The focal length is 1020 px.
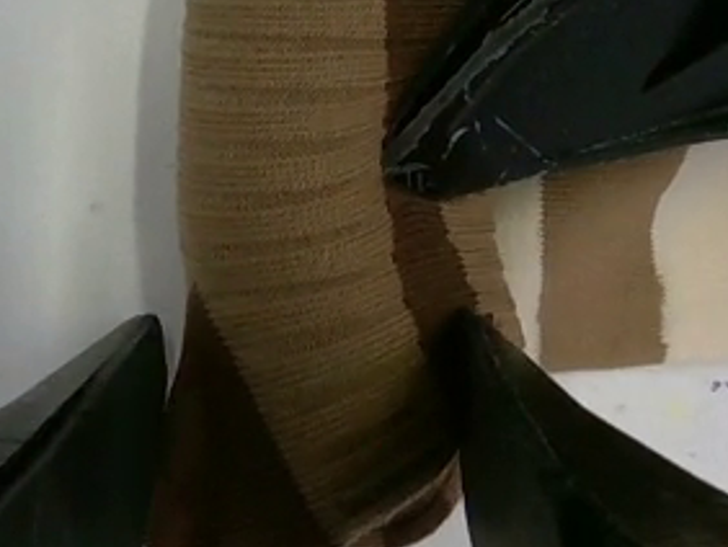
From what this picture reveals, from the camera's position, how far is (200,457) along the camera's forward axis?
14.4 centimetres

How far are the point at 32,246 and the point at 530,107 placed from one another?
7.8 centimetres

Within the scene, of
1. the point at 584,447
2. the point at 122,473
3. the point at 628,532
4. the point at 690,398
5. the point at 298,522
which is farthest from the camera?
the point at 690,398

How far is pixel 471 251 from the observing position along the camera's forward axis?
0.496ft

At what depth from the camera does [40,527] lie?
9.2 cm

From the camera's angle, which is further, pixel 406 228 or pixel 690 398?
pixel 690 398

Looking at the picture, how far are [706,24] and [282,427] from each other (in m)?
0.075

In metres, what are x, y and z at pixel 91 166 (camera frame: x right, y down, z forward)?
(-0.041, -0.016, 0.152)

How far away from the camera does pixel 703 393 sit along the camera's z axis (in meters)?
0.196

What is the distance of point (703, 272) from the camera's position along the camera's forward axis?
187mm

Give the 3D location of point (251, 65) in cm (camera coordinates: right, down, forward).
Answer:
(-1.4, -2.5, 12.3)

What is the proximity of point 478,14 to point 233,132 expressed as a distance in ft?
0.111

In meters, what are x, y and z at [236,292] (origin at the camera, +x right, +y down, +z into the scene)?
(-0.017, 0.002, 0.133)

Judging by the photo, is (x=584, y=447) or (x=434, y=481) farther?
(x=434, y=481)

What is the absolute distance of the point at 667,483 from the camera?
0.291ft

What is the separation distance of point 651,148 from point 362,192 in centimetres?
3.9

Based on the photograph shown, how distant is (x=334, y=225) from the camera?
132 mm

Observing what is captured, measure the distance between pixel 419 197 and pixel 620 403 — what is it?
0.073 metres

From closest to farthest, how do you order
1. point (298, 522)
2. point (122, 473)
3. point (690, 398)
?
point (122, 473), point (298, 522), point (690, 398)

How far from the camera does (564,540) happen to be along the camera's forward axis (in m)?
0.078

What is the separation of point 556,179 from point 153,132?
0.067 meters

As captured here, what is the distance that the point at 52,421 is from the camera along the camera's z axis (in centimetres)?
10.3

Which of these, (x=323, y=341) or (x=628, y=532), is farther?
(x=323, y=341)
